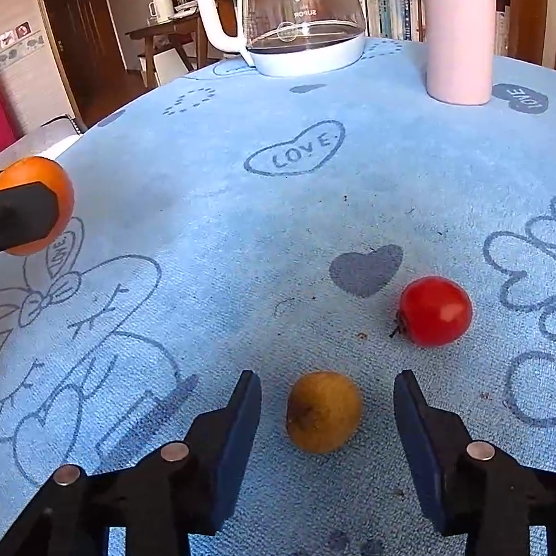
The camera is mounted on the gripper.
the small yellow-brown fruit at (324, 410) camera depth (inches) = 4
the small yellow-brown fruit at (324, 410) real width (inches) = 1
